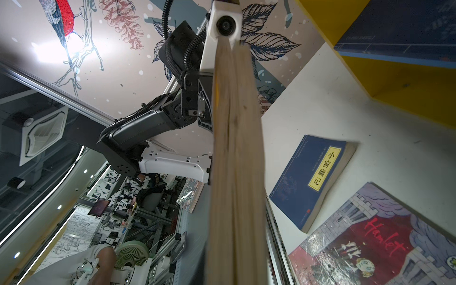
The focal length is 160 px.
Which would a lidar pulse from the camera bounce back from later: the whole Hamlet book at (374, 244) or the shelved navy book at (320, 158)?
[A] the whole Hamlet book
[B] the shelved navy book
[B] the shelved navy book
To come at the shelved navy book at (320, 158) from its side facing the gripper, should you approach it from its right or left, in the camera's view?
[A] left
[B] right
[A] left
If the gripper must avoid moving toward the whole Hamlet book at (374, 244), should it shift left or right in the camera image?
[A] left
[B] right
[A] left
